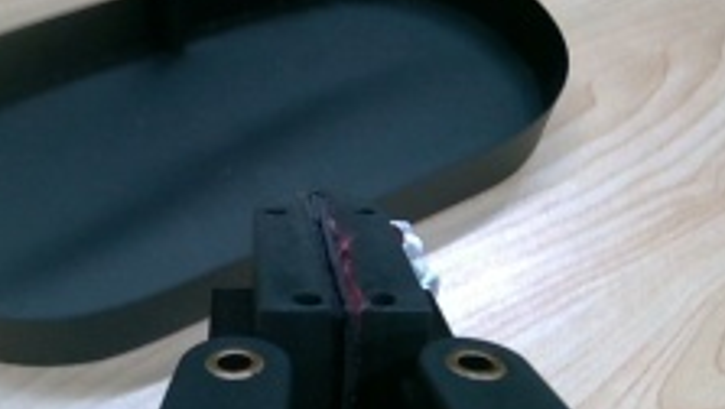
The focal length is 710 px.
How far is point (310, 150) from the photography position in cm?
29.9

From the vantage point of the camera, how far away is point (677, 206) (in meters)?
0.306

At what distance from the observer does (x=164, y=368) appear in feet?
0.744

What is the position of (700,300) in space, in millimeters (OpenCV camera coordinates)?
(119, 35, 276)

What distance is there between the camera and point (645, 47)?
1.242 ft

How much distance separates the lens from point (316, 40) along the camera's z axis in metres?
0.350

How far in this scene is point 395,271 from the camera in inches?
3.56

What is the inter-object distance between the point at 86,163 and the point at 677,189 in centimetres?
24.3

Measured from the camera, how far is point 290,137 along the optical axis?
303 mm

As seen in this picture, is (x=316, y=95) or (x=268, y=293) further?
(x=316, y=95)

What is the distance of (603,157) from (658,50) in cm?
9.0

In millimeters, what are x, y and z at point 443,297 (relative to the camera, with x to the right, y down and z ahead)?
(28, 33, 262)

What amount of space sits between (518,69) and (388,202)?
0.132m

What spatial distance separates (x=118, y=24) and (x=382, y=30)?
0.130 meters

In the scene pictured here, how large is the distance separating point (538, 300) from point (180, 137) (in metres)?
0.155

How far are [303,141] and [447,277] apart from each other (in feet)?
0.279

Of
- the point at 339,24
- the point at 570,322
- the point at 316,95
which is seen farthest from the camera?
the point at 339,24

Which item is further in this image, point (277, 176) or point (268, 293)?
point (277, 176)

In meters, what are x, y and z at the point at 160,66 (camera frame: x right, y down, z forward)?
(-0.095, -0.065, 0.323)

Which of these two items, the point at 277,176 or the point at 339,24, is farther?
the point at 339,24

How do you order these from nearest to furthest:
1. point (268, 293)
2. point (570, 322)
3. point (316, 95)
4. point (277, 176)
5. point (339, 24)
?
point (268, 293)
point (570, 322)
point (277, 176)
point (316, 95)
point (339, 24)

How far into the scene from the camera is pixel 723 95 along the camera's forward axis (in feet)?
1.175

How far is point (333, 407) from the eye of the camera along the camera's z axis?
0.084m
